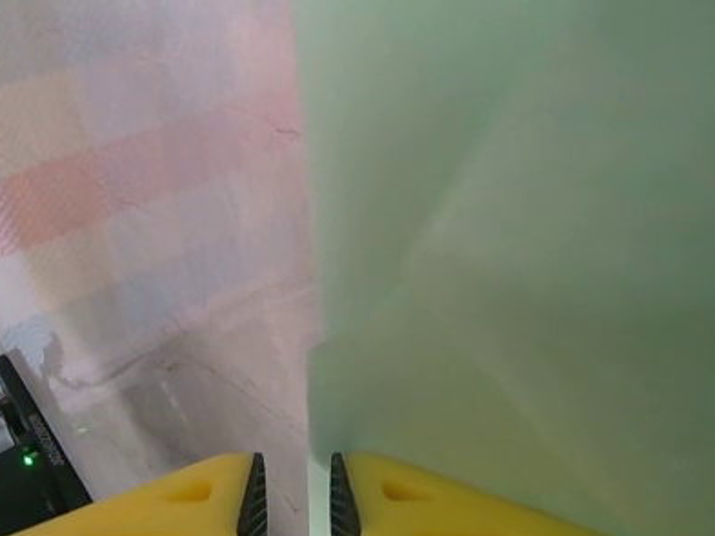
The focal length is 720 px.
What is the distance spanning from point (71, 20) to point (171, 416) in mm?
100

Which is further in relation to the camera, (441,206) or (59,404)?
(59,404)

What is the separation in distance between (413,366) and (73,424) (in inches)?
11.52

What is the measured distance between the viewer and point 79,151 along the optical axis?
158 millimetres

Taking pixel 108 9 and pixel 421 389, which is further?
pixel 108 9

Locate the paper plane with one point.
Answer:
(588, 146)

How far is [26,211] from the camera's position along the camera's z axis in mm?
234

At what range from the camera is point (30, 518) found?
411 millimetres

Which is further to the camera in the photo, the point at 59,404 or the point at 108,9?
the point at 59,404

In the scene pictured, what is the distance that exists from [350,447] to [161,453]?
119 millimetres

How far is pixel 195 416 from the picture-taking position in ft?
0.542

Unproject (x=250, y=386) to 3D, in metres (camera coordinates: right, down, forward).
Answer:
(-0.020, 0.021, 0.130)

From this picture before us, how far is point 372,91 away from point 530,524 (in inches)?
1.77

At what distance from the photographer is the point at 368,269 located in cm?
8.3

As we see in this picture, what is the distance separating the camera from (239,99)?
0.301 ft

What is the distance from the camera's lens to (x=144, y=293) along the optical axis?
16.0 centimetres

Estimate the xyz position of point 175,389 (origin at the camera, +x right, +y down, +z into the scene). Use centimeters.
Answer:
(-4.3, 2.9, 16.9)

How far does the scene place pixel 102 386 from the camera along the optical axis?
23.9 cm
